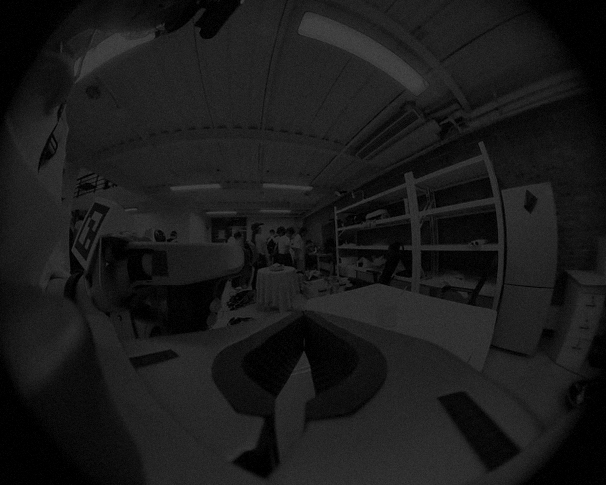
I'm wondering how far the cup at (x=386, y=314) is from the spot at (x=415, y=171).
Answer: 270 cm
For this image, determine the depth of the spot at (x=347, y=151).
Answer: 234 cm
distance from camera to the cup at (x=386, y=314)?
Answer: 47 cm
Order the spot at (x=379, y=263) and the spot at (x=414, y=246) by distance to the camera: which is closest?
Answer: The spot at (x=414, y=246)
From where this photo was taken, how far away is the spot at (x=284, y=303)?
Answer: 197 cm
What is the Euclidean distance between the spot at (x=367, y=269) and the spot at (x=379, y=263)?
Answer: 29 cm
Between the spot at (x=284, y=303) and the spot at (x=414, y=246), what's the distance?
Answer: 193 cm
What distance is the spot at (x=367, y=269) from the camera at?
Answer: 241 cm
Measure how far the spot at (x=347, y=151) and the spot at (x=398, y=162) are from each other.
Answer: 98 cm
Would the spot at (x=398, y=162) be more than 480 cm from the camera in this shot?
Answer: No
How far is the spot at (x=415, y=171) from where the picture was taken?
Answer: 201 cm
